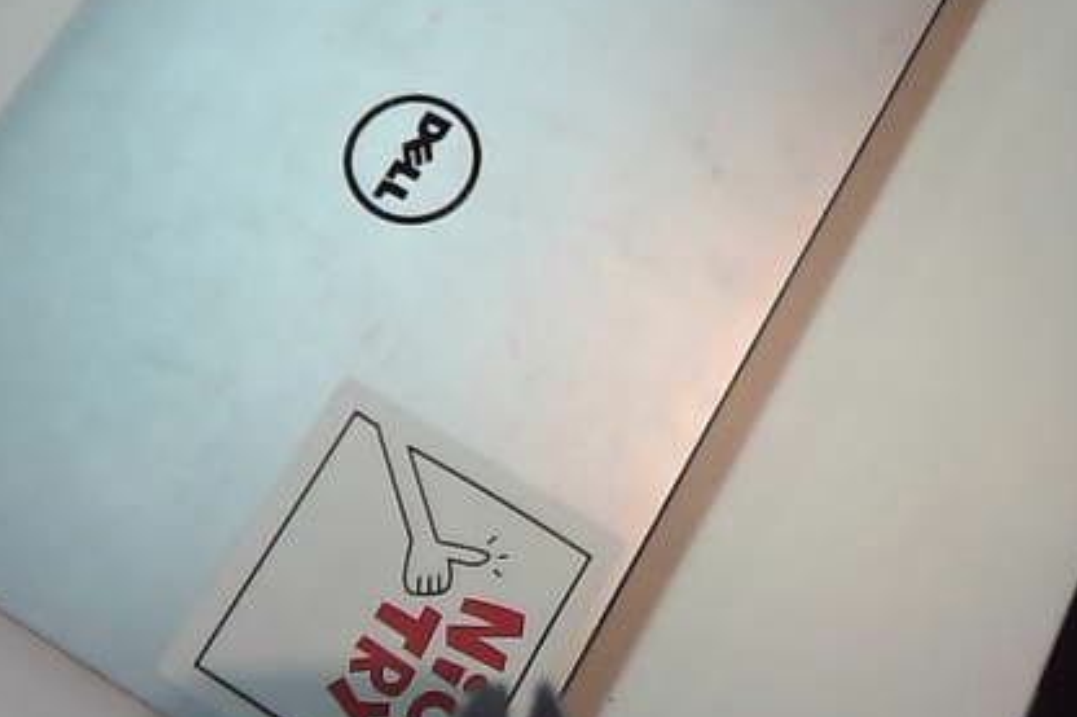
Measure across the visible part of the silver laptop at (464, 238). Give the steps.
True size ≈ 22.5 cm
Edges: (80, 7), (724, 394)
Size in the image = √((724 − 80)² + (394 − 7)²) = 751 px
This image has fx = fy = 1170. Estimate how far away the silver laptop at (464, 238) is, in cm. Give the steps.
Distance from the camera = focal length × true size ÷ size in the image = 1170 × 22.5 ÷ 751 = 35.1 cm
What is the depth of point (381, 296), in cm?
33.4
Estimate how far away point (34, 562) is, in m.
0.316
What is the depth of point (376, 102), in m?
0.349
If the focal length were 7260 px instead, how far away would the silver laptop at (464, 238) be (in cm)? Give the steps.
Distance from the camera = focal length × true size ÷ size in the image = 7260 × 22.5 ÷ 751 = 217.5 cm
